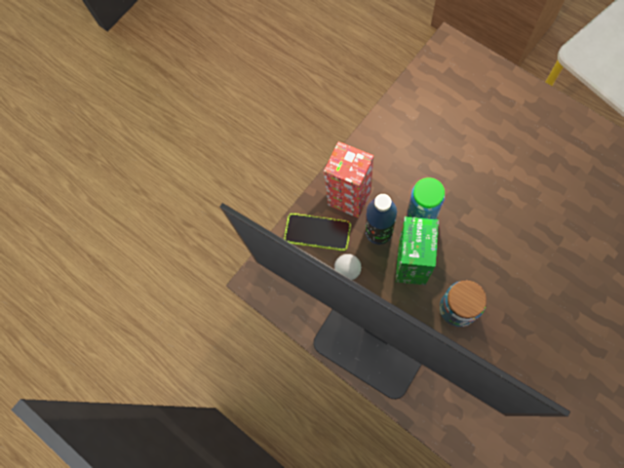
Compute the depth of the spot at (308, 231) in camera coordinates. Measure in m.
Roughly 1.35 m
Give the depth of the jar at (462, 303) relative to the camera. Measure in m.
Roughly 1.17 m
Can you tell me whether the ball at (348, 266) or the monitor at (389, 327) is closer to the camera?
The monitor
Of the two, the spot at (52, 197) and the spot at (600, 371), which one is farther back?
The spot at (52, 197)
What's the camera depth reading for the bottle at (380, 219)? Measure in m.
Roughly 1.19 m
